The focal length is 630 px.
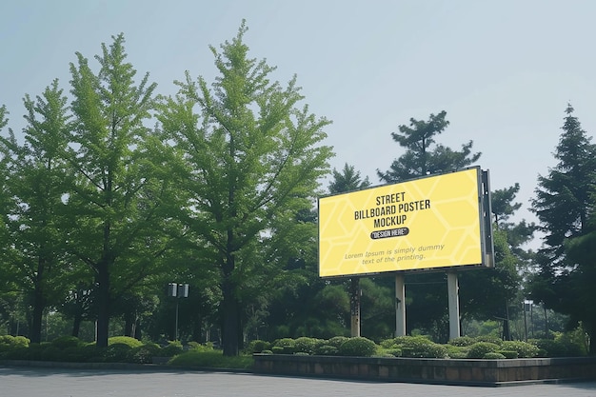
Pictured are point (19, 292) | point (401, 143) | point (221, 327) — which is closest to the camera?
point (19, 292)

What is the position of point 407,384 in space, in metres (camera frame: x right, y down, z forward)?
(3.27, 5.51, 18.64)

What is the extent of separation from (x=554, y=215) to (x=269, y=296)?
21474mm

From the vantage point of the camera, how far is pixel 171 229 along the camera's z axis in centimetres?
3069

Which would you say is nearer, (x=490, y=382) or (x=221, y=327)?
(x=490, y=382)

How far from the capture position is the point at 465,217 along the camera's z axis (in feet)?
78.6

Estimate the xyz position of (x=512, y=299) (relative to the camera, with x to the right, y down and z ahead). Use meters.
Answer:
(18.37, 8.63, 53.69)

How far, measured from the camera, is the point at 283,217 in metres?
30.6

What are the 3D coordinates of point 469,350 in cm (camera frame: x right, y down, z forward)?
(543, 481, 1983)

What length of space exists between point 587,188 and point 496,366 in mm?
30731

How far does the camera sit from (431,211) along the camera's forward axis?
985 inches

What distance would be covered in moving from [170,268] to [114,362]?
4963 mm

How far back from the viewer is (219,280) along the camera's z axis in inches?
1156

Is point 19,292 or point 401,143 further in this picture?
point 401,143

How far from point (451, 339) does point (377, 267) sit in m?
4.49

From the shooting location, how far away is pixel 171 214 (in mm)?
29234

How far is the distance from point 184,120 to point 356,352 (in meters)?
13.9

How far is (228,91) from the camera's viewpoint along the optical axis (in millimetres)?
30516

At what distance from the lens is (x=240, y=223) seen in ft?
96.3

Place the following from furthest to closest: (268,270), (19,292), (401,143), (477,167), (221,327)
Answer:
(401,143)
(221,327)
(19,292)
(268,270)
(477,167)

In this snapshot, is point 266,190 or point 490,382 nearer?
point 490,382

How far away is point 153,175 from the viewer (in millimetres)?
30297

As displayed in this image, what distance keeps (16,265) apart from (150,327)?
20.1 m
